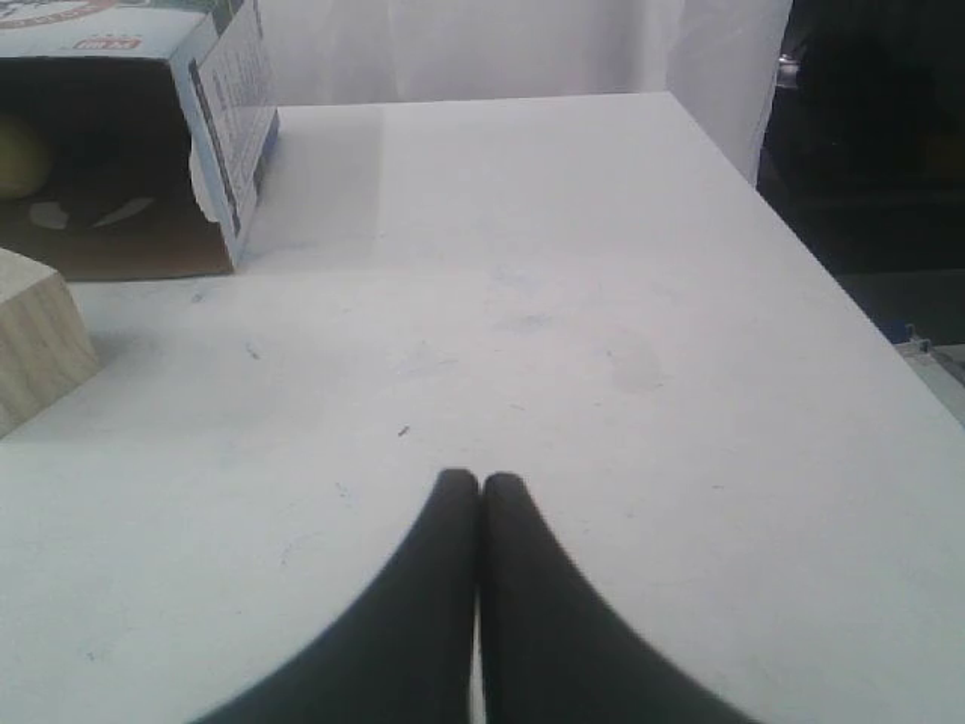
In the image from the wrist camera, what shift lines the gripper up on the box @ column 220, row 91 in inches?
6.2 in to the left and 2.0 in up in the tool frame.
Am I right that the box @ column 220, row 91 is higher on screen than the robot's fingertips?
Yes.
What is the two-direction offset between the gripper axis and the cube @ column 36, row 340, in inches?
To center the cube @ column 36, row 340 on the tool axis, the gripper moves 8.4 in to the left and 2.3 in down.
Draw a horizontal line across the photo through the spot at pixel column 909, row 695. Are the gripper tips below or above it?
In the photo, the gripper tips are above the spot at pixel column 909, row 695.
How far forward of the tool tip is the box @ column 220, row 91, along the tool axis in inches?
The box @ column 220, row 91 is 15.5 in ahead.
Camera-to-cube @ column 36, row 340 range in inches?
I'd say 14.4 in.
